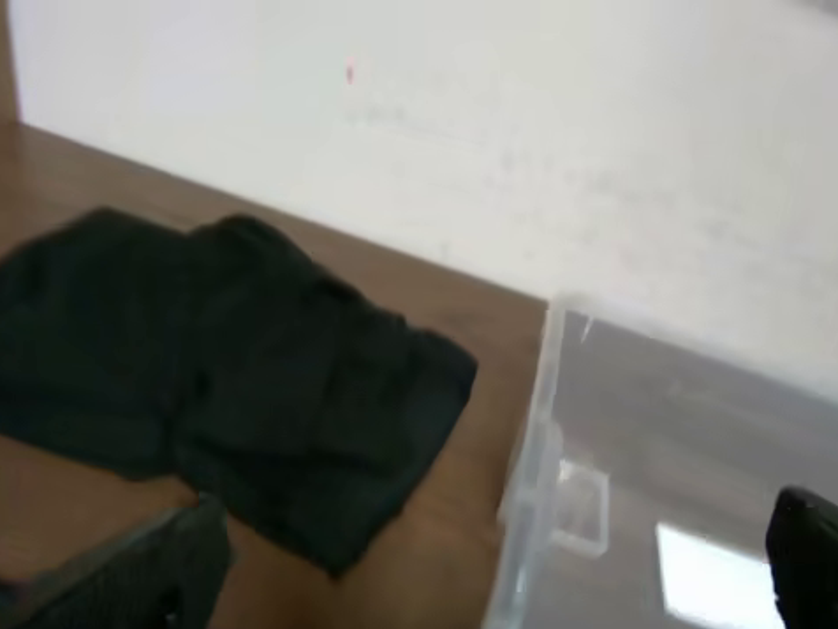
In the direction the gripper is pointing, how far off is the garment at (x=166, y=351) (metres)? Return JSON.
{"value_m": 0.220}
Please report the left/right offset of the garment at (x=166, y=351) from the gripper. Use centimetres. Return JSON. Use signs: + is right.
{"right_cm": -18.7}
